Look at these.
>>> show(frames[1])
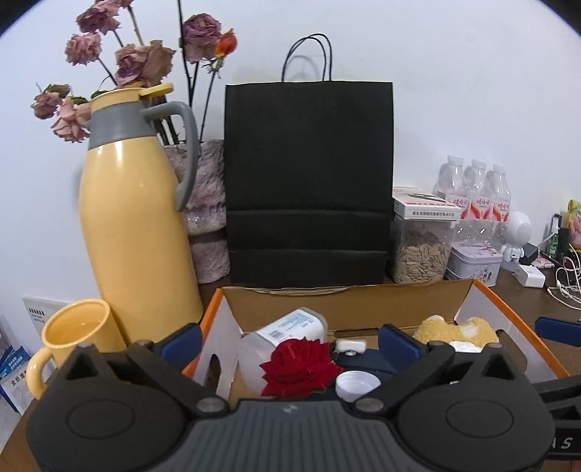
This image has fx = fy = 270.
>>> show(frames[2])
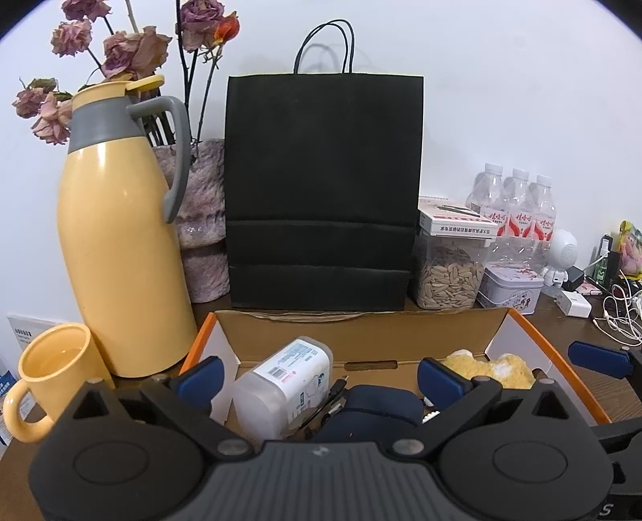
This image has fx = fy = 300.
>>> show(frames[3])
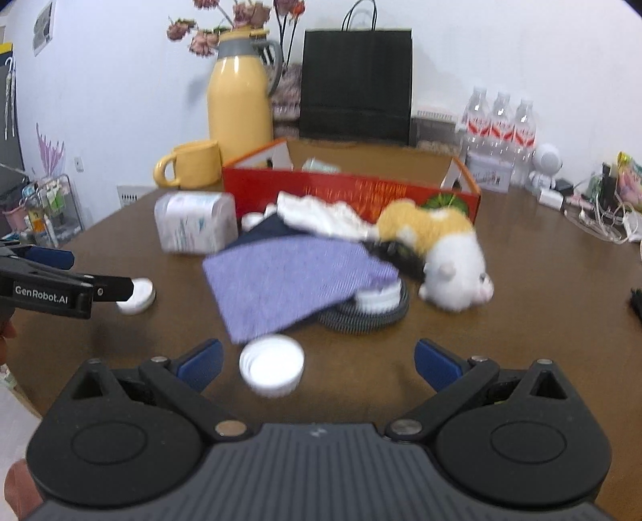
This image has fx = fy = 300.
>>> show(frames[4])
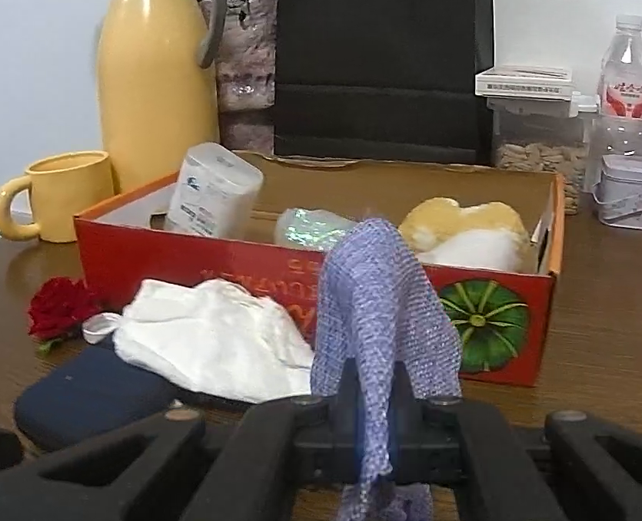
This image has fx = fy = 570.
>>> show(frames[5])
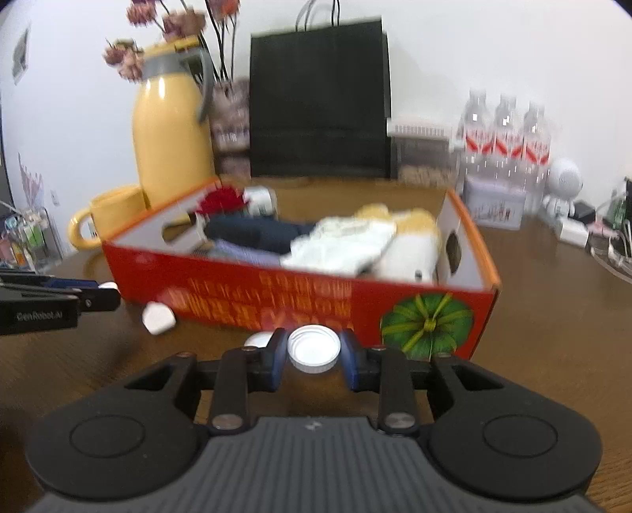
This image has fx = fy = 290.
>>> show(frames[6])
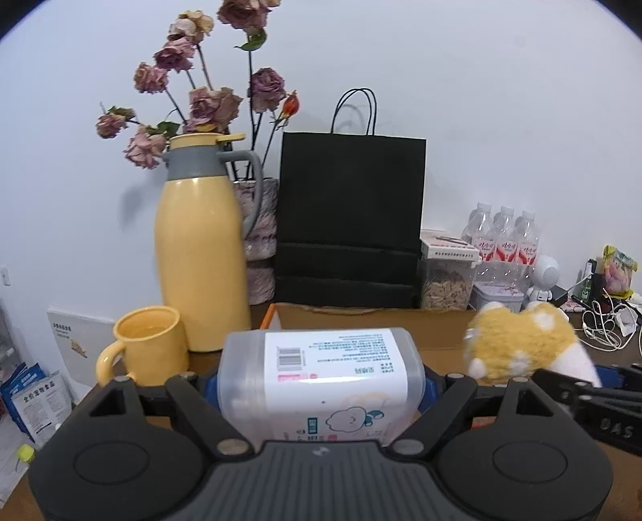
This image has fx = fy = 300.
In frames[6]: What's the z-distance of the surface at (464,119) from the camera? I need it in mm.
511mm
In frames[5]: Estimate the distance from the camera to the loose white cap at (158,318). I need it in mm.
228mm
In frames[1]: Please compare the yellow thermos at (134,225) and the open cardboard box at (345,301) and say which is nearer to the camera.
The yellow thermos
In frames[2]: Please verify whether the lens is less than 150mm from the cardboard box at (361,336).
No
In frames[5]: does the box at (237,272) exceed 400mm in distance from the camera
No
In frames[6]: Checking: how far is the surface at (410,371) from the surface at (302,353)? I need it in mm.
42mm
